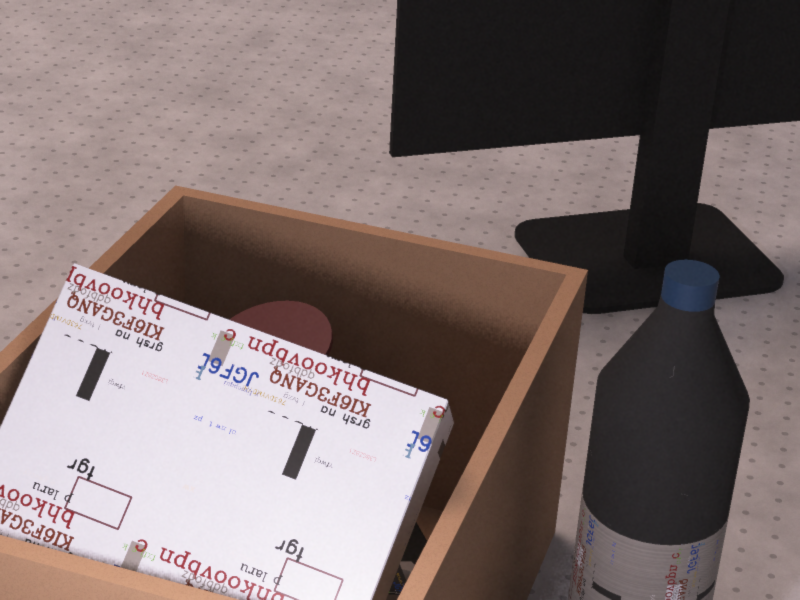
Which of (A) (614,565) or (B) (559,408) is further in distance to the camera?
(B) (559,408)

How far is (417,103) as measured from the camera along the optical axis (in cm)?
141.2

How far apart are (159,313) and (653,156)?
2.284 ft

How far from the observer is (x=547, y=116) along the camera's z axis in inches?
57.39

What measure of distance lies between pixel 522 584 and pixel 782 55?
2.048 feet

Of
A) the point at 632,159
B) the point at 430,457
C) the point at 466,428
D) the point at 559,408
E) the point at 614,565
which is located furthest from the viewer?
the point at 632,159

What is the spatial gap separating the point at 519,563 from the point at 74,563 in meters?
0.356

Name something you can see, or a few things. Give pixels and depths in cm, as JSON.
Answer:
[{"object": "monitor", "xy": [603, 92], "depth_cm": 146.3}]

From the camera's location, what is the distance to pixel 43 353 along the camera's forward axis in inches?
35.35

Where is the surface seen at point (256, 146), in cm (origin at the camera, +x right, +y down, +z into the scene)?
(-15.1, -16.2, 174.6)

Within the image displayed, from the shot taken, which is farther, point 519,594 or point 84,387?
point 519,594

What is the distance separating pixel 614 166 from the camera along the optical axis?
5.739ft

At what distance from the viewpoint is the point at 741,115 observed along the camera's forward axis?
1520 mm

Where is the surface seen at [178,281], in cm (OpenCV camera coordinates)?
(-15.8, -1.3, 118.8)

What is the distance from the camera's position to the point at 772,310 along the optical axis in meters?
1.506

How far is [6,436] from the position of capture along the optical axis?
0.888 metres

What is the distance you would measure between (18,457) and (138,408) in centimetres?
6.9

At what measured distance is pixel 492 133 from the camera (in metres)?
1.450
